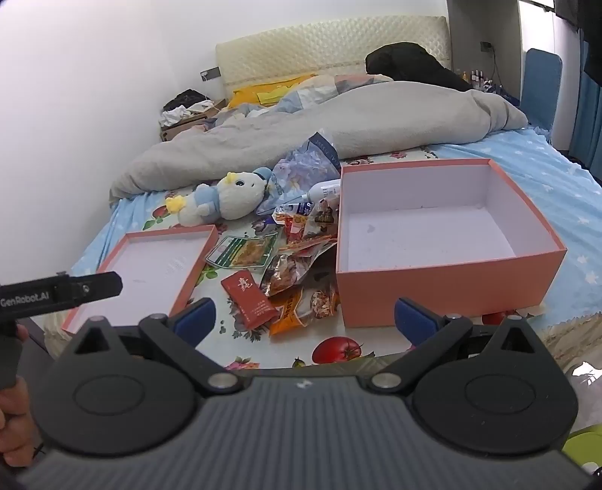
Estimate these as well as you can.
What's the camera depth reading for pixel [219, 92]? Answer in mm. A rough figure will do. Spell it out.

Two thousand sixty-eight millimetres

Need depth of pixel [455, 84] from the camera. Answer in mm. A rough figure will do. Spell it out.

One thousand sixty-four millimetres

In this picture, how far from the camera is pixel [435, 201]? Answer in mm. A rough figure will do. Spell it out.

Five hundred seventy-four millimetres

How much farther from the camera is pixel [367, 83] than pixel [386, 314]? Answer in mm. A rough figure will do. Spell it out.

Six hundred ninety-two millimetres

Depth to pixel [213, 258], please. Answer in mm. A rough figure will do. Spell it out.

Five hundred sixty-seven millimetres

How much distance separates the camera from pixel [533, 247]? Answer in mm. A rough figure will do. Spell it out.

Three hundred forty-eight millimetres

